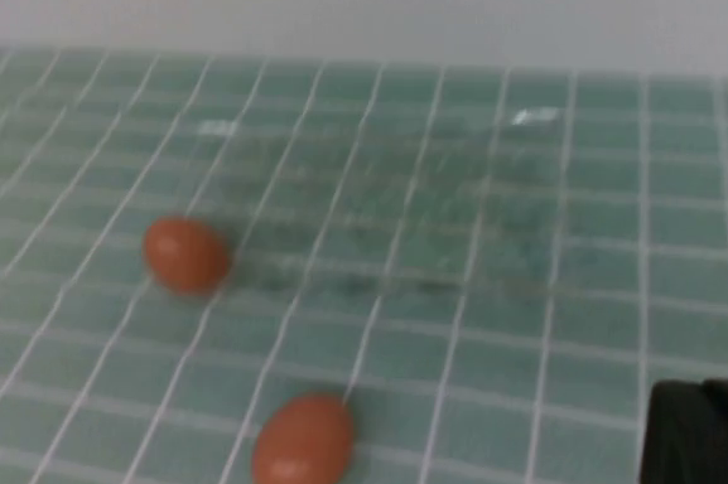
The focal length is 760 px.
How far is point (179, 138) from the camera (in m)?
0.55
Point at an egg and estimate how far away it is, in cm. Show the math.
Pixel: (304, 445)
Endpoints: (254, 449), (351, 449)
Span in pixels = 351 - 254 = 97 px
Real span ~ 4.4 cm
Depth = focal length * real span / span in pixels = 760 * 4.4 / 97 = 34.5 cm
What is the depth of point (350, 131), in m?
0.54
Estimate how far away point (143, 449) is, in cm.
39.0
